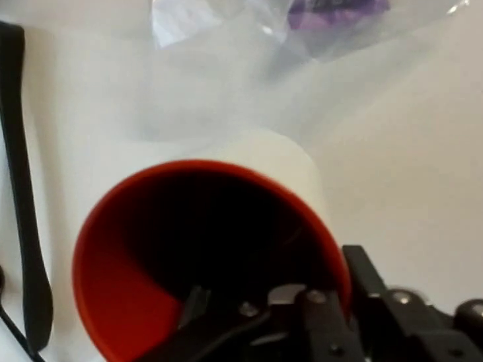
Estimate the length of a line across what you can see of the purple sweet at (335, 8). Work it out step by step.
Real span ≈ 4.7 cm
Endpoints: (290, 8), (388, 8)
Span in pixels = 388 − 290 = 98 px
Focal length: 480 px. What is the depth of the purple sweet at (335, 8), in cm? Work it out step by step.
Distance from the camera = focal length × real span ÷ span in pixels = 480 × 4.7 ÷ 98 = 23.0 cm
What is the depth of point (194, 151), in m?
0.291
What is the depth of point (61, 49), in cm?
30.9
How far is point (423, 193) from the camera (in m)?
0.248
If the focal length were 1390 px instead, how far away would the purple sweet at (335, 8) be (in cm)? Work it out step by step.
Distance from the camera = focal length × real span ÷ span in pixels = 1390 × 4.7 ÷ 98 = 66.7 cm
